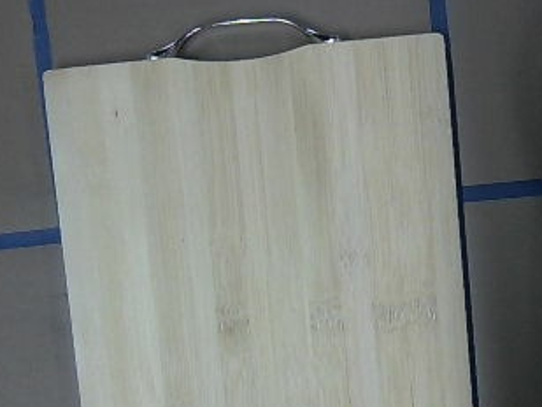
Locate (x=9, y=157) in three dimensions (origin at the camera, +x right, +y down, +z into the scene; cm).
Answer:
(-15.9, -2.7, 53.1)

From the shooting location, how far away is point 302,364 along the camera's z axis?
1.590 ft

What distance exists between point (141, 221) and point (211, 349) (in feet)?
0.286

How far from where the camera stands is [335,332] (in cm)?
48.0

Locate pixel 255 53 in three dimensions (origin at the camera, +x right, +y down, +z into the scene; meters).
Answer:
(-0.008, -0.088, 0.496)

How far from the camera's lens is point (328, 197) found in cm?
47.9

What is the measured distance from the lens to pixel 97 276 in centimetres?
50.7

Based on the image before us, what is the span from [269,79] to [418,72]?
8.6cm

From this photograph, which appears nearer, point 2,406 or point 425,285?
point 425,285

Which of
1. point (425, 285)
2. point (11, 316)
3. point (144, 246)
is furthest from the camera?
point (11, 316)

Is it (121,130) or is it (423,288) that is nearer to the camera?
(423,288)

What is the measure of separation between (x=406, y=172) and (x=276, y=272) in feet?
0.318

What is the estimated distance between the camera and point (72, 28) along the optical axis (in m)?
0.521

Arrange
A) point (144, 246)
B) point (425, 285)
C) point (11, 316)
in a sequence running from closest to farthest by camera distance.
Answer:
point (425, 285) → point (144, 246) → point (11, 316)

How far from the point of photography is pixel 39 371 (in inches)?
20.92

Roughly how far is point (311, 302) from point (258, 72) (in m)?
0.138

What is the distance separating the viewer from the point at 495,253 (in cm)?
47.5

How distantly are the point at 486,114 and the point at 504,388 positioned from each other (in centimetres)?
16.6

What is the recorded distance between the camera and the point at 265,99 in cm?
48.4

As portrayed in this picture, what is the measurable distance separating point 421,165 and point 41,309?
9.99 inches

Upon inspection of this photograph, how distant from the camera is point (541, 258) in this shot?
47.0 cm

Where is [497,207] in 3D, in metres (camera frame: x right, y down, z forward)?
(0.135, 0.002, 0.475)
